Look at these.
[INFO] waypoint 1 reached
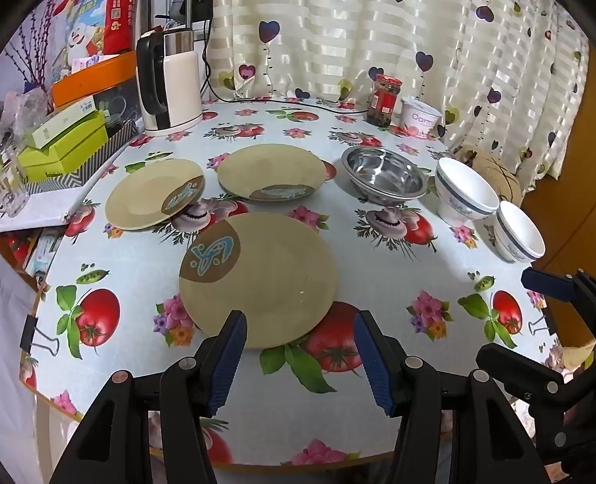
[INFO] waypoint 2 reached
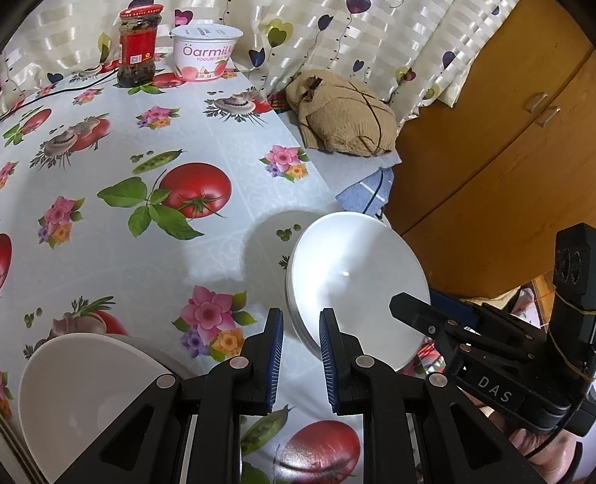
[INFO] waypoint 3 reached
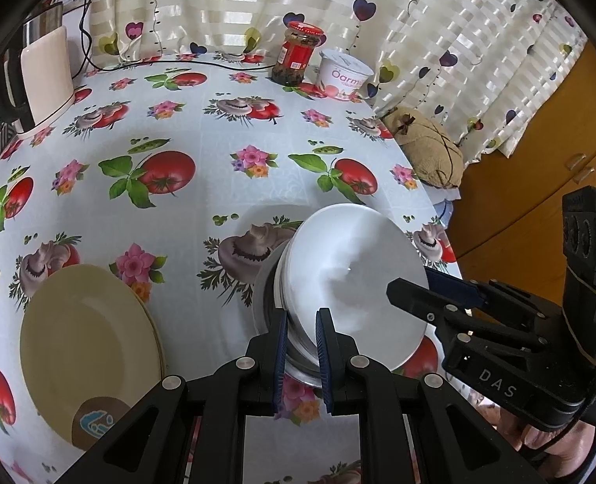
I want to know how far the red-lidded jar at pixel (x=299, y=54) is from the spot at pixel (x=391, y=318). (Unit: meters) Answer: 0.44
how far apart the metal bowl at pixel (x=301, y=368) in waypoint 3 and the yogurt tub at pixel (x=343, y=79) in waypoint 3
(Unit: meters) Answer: 0.48
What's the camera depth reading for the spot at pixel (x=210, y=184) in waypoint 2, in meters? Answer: 0.21
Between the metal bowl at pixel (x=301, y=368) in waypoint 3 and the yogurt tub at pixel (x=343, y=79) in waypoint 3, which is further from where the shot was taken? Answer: yogurt tub
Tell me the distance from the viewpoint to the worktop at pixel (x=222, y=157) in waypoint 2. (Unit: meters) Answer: 0.23
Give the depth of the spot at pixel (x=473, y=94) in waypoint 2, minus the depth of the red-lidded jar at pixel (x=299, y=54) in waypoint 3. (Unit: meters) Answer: 0.16
